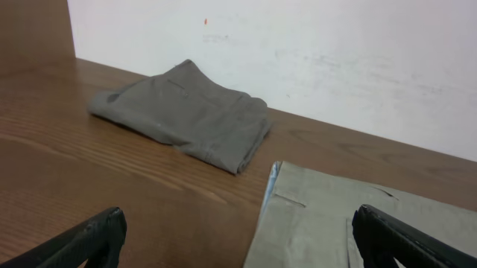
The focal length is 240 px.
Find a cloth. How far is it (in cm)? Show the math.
Pixel: (199, 116)
Opposite edges: (133, 83), (262, 138)
Size in the image = √((262 − 133)² + (138 − 83)²) = 140 px
Physical size ≈ 26.3 cm
Distance from the camera = focal length × physical size / size in the image = 240 × 26.3 / 140 = 45.1 cm
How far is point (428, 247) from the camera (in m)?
0.061
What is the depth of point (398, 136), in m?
0.588
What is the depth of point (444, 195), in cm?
43.9
